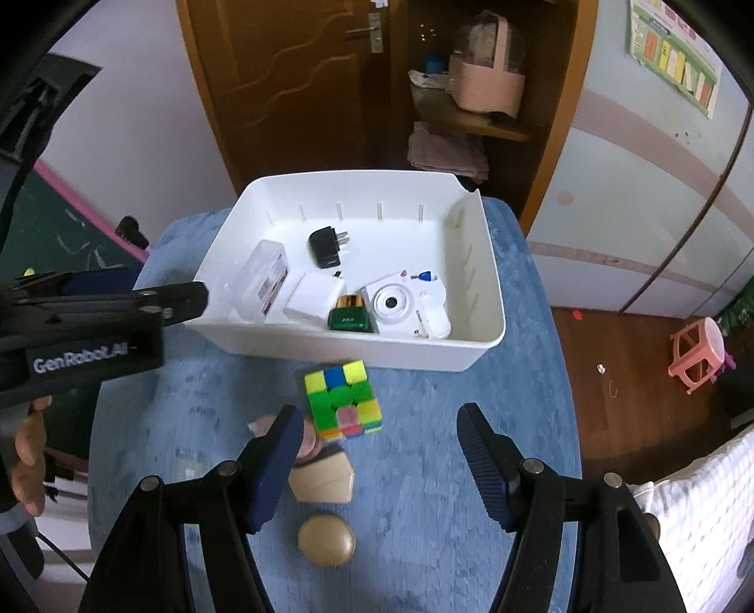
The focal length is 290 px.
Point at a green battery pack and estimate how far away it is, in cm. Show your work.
Position in the image: (351, 315)
Edges: (329, 313), (367, 313)
Apparent size = 367 - 329 = 38 px
Real size ≈ 3.9 cm
Depth = focal length × real size / apparent size = 290 × 3.9 / 38 = 29.8 cm
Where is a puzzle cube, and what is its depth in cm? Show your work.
Position in the image: (342, 400)
Edges: (310, 410), (374, 393)
Apparent size = √((374 - 310)² + (410 - 393)²) = 66 px
Real size ≈ 5.4 cm
Depth = focal length × real size / apparent size = 290 × 5.4 / 66 = 23.7 cm
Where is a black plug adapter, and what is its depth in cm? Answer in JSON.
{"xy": [324, 247], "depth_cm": 35.5}
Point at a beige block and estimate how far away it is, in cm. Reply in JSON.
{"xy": [323, 480], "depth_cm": 22.7}
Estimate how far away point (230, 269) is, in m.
0.322
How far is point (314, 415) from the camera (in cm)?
22.6
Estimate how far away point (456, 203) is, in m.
0.361
